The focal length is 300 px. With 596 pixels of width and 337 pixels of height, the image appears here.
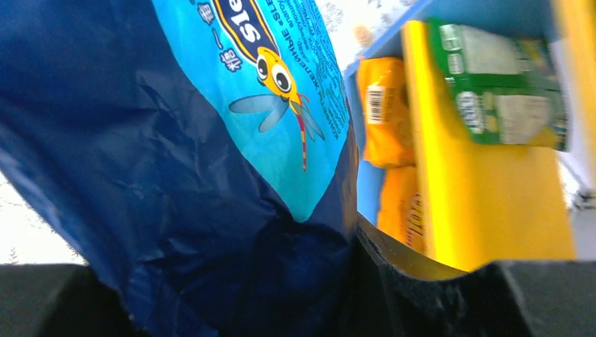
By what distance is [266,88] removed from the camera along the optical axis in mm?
78

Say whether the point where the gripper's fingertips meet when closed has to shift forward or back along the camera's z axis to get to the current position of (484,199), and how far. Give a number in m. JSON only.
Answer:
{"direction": "forward", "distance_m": 0.152}

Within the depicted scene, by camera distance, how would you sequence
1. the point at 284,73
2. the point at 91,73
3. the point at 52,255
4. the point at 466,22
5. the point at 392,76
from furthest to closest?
the point at 392,76 → the point at 466,22 → the point at 52,255 → the point at 284,73 → the point at 91,73

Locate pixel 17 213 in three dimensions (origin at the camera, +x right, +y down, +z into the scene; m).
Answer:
(-0.267, 0.039, 0.284)

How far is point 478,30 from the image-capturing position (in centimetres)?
31.2

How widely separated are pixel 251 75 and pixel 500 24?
348mm

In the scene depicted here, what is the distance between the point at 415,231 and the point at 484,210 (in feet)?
0.263

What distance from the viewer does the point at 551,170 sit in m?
0.346

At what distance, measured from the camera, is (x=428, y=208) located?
0.280m

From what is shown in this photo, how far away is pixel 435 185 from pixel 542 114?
0.145m

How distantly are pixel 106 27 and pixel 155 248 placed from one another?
0.046m

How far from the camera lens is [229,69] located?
7.2 cm

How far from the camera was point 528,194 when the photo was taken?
12.85 inches

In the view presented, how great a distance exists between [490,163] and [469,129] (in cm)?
6.0

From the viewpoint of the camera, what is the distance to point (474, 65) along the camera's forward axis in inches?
11.76

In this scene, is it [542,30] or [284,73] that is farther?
[542,30]

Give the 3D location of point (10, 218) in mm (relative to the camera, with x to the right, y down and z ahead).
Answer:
(-271, 44, 282)

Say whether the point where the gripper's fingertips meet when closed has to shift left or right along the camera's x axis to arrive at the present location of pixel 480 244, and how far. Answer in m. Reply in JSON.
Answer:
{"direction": "right", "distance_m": 0.173}

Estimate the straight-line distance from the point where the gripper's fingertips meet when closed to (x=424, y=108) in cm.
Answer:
20.5

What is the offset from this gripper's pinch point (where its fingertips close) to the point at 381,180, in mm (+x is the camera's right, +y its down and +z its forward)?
(110, -6, 266)

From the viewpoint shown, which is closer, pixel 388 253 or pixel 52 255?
pixel 388 253

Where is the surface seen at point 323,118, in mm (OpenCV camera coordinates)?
(7, -16, 92)

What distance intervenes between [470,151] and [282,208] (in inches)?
11.50

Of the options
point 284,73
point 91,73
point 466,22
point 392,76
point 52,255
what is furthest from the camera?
point 392,76

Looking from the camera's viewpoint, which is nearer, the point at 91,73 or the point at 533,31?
the point at 91,73

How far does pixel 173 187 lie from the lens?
0.201ft

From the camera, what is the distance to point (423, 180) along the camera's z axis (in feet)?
0.939
